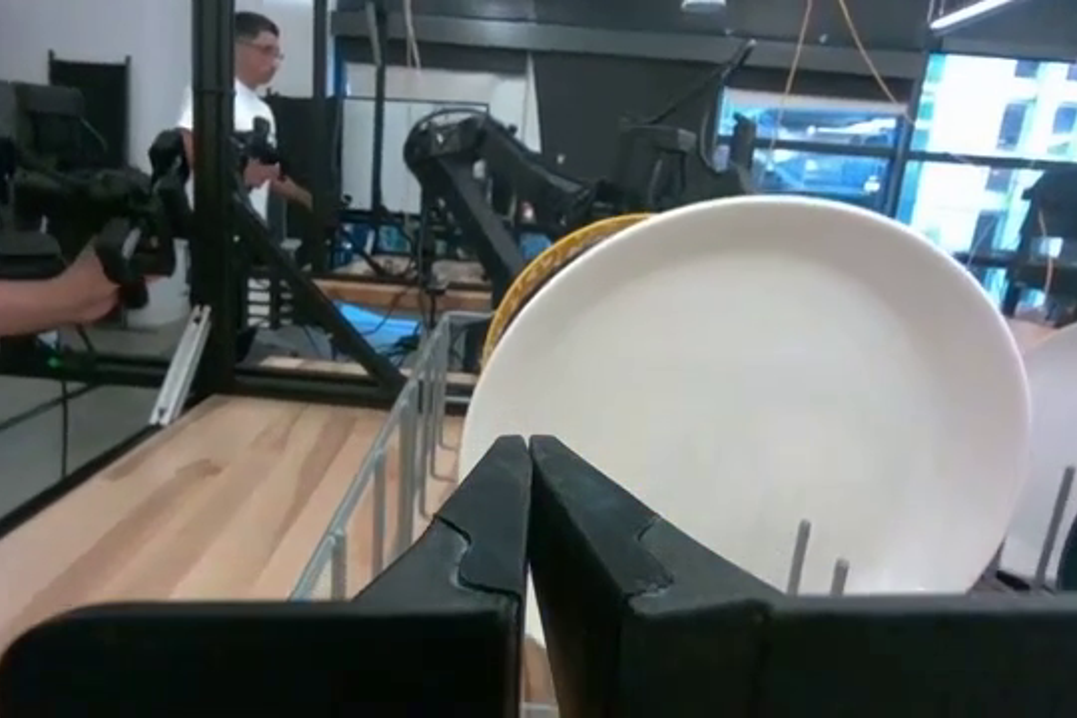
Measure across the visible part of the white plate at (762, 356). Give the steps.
Actual size ≈ 20.2 cm
Opposite edges: (537, 295), (1023, 471)
Apparent size = √((1023 - 537)² + (471 - 295)²) = 517 px
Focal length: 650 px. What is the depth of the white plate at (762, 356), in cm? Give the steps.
Depth = focal length · actual size / apparent size = 650 · 20.2 / 517 = 25.4 cm
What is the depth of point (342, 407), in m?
0.77
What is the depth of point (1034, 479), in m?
0.41
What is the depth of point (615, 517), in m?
0.08
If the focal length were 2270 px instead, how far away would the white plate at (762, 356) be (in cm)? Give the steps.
Depth = focal length · actual size / apparent size = 2270 · 20.2 / 517 = 88.7 cm
